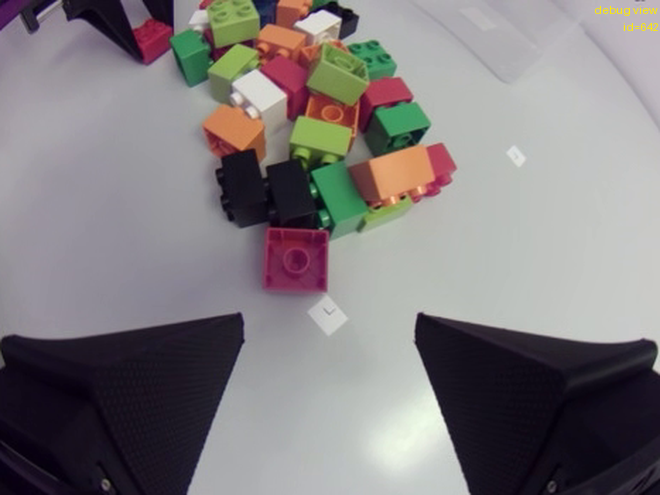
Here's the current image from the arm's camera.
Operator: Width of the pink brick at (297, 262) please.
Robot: Close to 32 mm.
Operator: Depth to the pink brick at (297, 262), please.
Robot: Somewhere near 168 mm.
